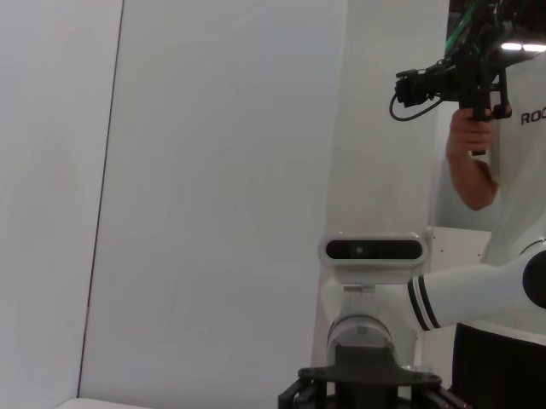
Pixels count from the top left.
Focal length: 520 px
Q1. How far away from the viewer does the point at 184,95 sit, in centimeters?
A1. 89.1 cm

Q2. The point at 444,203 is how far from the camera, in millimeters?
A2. 2106 mm

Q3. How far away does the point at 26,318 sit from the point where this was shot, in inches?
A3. 28.0 in

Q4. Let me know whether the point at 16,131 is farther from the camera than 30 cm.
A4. yes

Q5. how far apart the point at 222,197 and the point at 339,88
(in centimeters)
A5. 27.4 cm

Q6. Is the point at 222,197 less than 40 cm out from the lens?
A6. no

